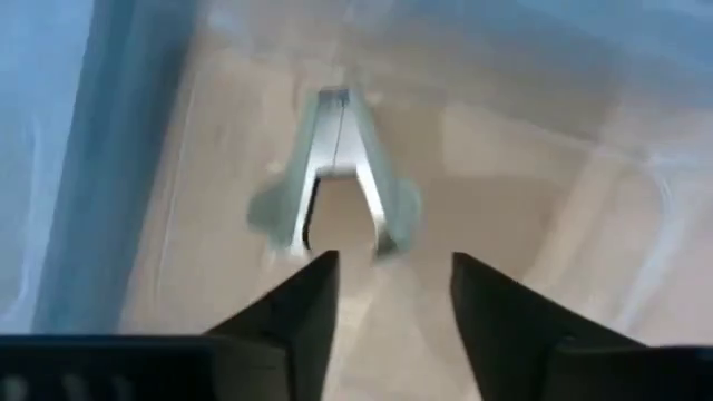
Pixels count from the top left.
Could you estimate how far the pale staple remover at 348,145 is from the camera? (in inches)
4
What is the distance between the pale staple remover at 348,145 and the spot at 670,334, measured point to point? (in inches)
5
From the camera, how far is the spot at 452,202? (in inches)
5
Range to the spot at 233,227? (in inches)
5
Estimate depth: the spot at 208,207. (in inches)
5
